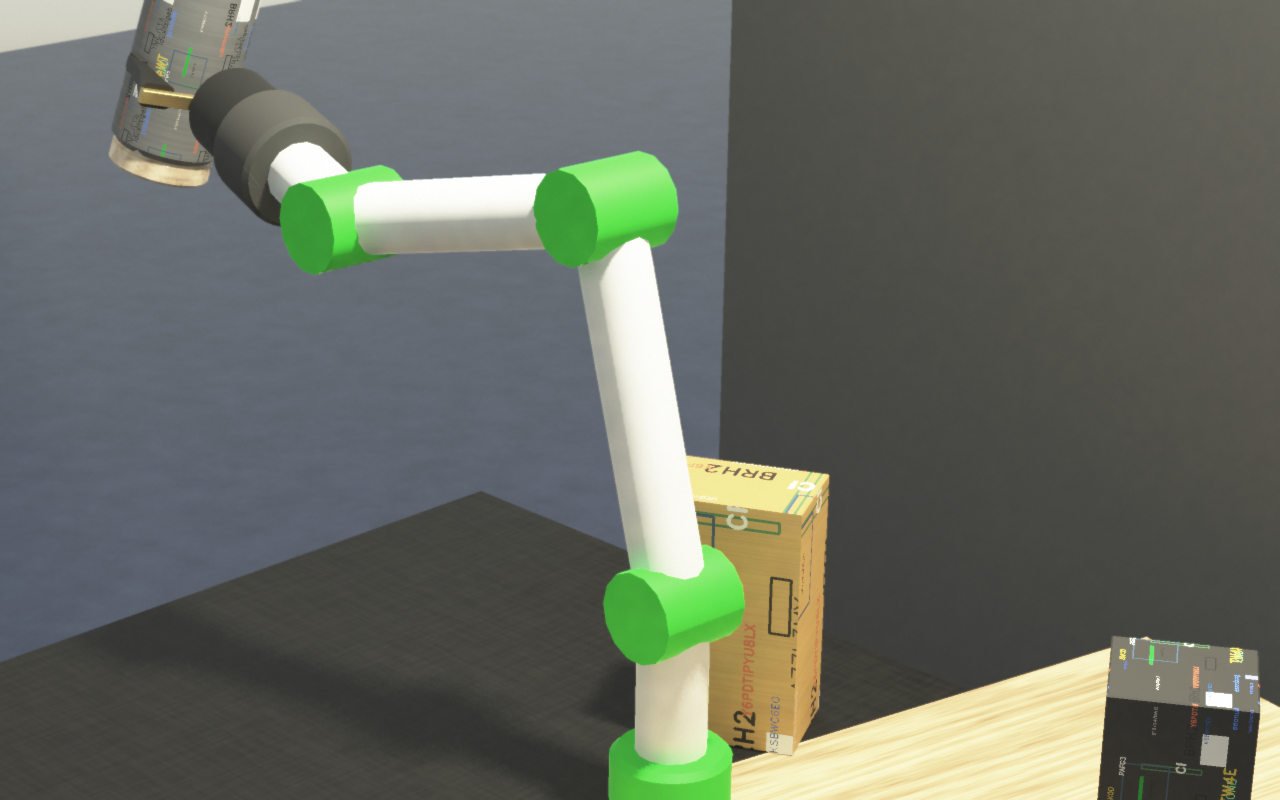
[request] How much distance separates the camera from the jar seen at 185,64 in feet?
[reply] The jar seen at 185,64 lies at roughly 5.5 ft from the camera.
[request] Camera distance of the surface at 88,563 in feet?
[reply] Judging by eye, the surface at 88,563 is 11.0 ft from the camera.
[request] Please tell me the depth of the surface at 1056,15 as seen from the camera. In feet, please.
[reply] From the viewpoint of this photo, the surface at 1056,15 is 5.9 ft away.
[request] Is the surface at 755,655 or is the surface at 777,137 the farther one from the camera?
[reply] Measured from the camera, the farther of the surface at 755,655 and the surface at 777,137 is the surface at 777,137.
